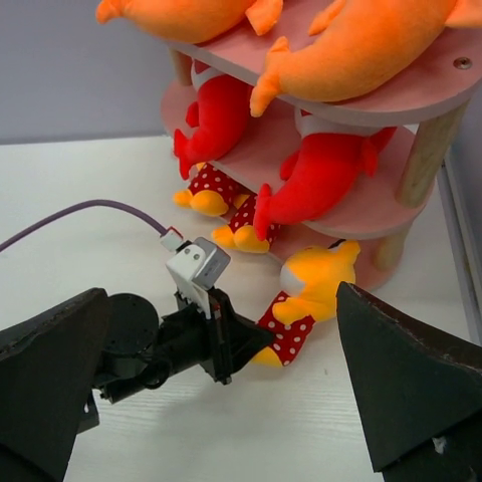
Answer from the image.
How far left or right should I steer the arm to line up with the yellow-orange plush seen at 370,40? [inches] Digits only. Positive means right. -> 3.5
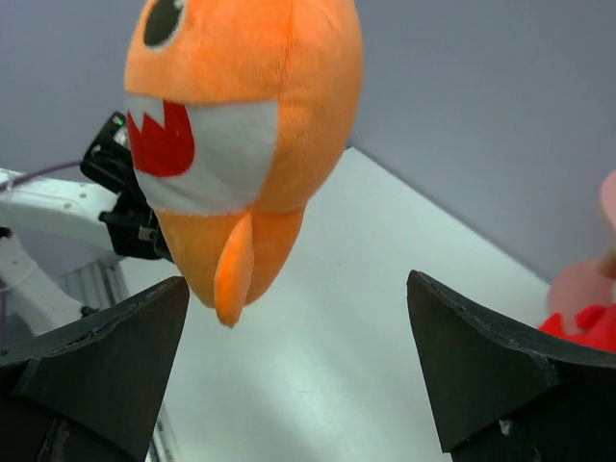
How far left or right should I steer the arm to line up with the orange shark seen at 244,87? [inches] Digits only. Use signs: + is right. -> -0.7
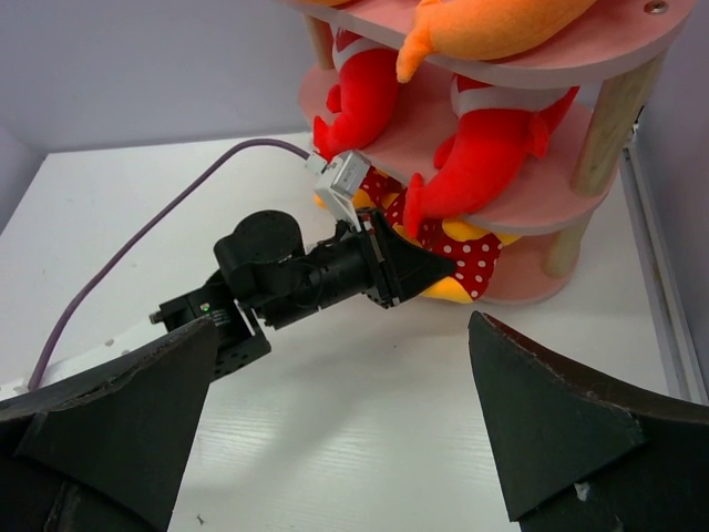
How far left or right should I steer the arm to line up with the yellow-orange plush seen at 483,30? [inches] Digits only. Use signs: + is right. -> 3.0
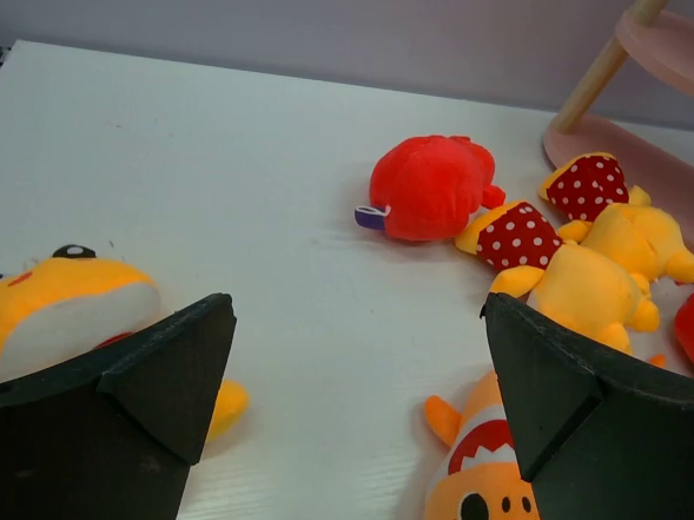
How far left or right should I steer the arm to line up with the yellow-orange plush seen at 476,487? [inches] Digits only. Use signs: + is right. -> 2.7
